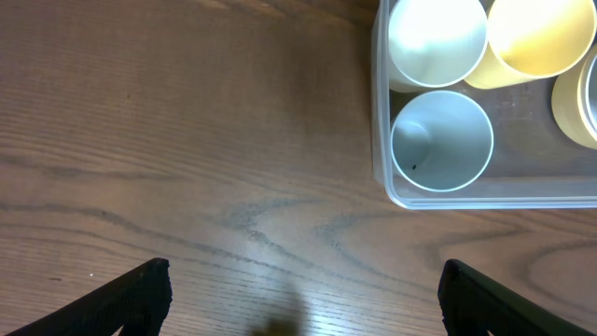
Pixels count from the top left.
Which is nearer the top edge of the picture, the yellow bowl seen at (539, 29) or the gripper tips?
the yellow bowl seen at (539, 29)
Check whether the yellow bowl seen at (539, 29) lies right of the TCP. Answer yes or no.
yes
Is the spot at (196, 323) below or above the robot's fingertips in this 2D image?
below
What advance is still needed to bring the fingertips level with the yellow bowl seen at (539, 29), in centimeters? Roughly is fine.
20 centimeters
